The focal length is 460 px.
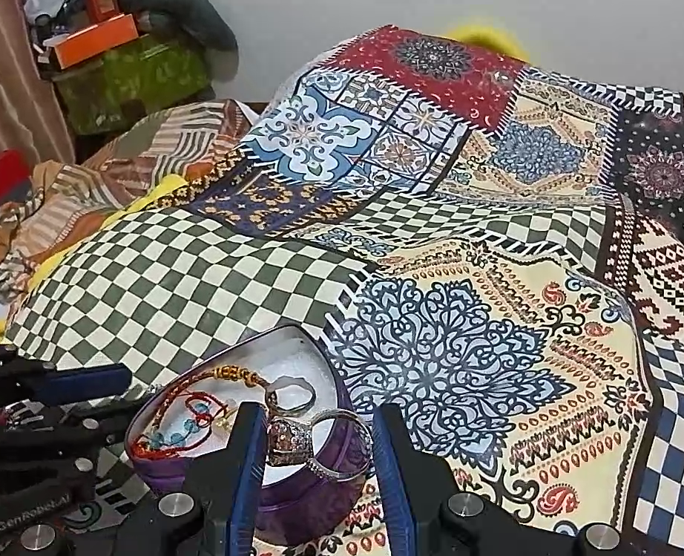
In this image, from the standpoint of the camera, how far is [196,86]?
157.2 centimetres

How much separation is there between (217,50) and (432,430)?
1.72 m

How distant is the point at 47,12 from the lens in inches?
49.51

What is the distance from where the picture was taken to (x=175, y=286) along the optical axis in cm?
28.1

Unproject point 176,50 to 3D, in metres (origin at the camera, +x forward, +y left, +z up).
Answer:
(1.419, 0.572, 0.820)

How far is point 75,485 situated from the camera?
0.445ft

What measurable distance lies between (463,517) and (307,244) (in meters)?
0.24

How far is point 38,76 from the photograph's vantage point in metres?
1.35

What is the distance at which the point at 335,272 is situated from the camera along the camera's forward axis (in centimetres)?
27.0

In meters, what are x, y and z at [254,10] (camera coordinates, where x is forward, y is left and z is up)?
(1.394, 0.288, 0.941)

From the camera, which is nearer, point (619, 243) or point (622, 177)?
point (619, 243)

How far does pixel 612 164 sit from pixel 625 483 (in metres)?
0.45

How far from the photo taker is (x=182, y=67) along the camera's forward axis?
147.1 cm

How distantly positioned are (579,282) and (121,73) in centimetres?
149.2

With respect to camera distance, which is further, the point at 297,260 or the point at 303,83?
the point at 303,83

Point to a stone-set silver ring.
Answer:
[320,439]

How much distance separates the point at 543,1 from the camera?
3.261 feet

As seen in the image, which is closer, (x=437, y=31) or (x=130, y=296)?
(x=130, y=296)
